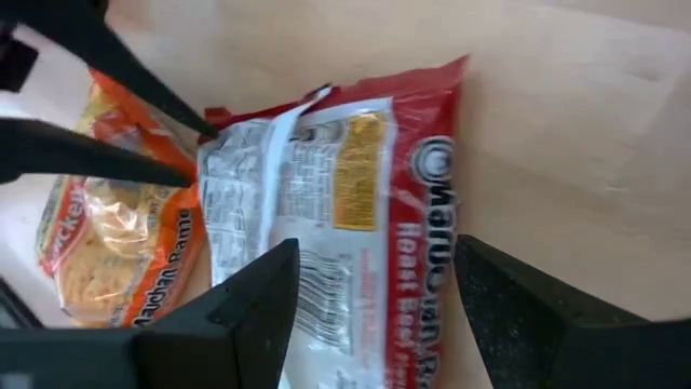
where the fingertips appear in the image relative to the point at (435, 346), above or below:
above
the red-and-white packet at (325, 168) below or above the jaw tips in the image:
above
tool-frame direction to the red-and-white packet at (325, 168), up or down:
up
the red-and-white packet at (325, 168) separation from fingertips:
0.032 meters
